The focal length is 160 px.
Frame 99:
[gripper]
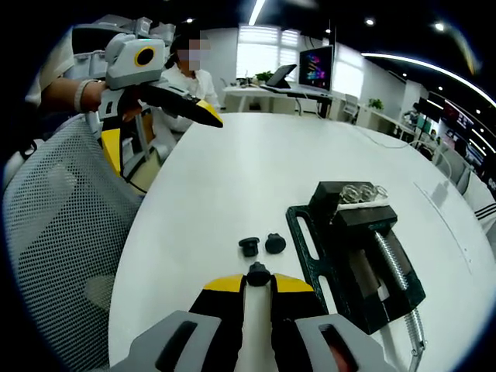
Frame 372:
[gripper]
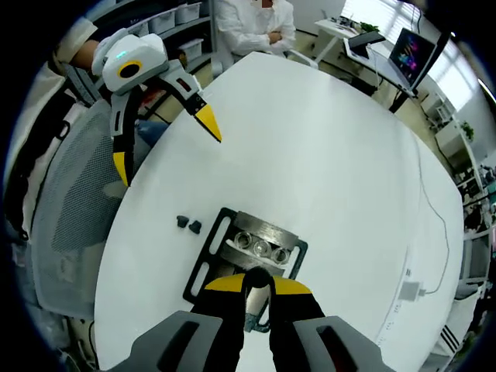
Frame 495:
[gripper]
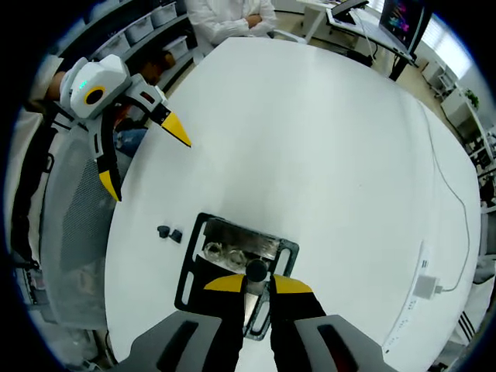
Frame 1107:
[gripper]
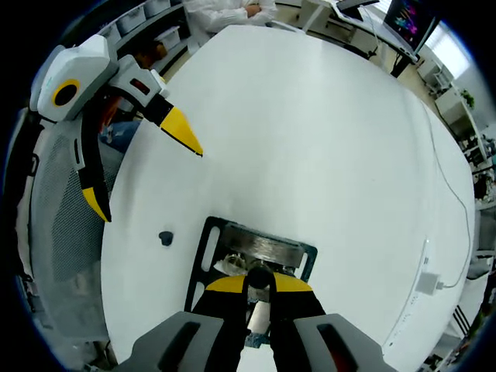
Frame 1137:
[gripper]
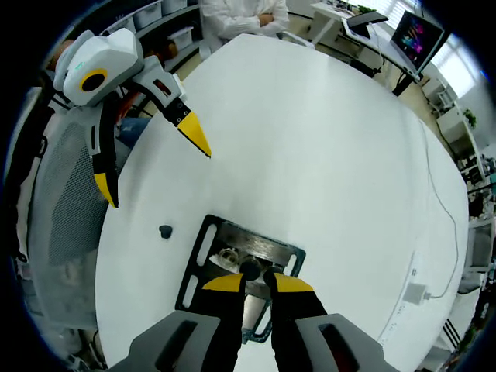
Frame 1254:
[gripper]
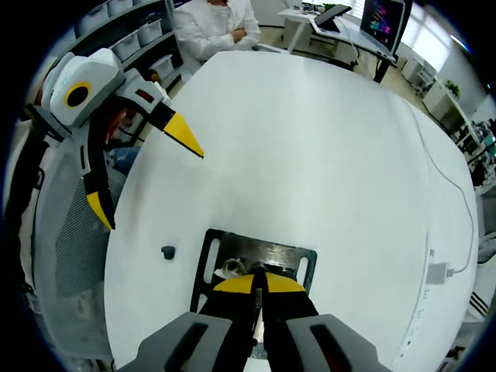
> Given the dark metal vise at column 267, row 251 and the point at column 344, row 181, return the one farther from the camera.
the point at column 344, row 181
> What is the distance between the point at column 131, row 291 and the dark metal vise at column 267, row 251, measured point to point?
22.4 cm
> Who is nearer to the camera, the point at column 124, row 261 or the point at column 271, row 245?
the point at column 271, row 245
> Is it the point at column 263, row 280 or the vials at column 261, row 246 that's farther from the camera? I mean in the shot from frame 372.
the vials at column 261, row 246
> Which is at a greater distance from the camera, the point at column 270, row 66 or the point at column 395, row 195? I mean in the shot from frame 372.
the point at column 270, row 66
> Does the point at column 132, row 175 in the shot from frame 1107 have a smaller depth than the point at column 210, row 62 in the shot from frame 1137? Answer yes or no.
yes
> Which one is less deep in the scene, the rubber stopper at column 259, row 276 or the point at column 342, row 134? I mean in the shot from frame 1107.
the rubber stopper at column 259, row 276
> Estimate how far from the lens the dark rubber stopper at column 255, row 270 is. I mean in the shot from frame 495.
13.2 cm
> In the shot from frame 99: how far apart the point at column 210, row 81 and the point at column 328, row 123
79.8 cm
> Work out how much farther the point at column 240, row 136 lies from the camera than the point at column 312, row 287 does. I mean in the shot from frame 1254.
6.8 cm
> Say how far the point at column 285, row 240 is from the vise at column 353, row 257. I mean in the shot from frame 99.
6.7 cm
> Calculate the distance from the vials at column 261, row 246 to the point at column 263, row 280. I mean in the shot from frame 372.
6.2 cm
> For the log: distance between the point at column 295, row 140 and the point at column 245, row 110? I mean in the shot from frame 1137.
9.4 cm
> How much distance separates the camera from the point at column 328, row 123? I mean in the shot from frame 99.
55.5 cm
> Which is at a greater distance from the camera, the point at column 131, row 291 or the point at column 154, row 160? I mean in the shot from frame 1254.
the point at column 154, row 160
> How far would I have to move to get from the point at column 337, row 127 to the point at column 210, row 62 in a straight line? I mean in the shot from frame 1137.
30.2 cm
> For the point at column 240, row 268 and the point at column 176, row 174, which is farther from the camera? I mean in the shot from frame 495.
the point at column 176, row 174
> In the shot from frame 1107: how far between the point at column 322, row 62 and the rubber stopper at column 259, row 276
39.2 cm
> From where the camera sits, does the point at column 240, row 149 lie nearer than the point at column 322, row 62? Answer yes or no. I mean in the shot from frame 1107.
yes
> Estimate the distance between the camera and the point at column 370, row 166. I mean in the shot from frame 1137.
23.2 cm
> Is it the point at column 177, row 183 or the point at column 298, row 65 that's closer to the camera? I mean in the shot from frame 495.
the point at column 177, row 183
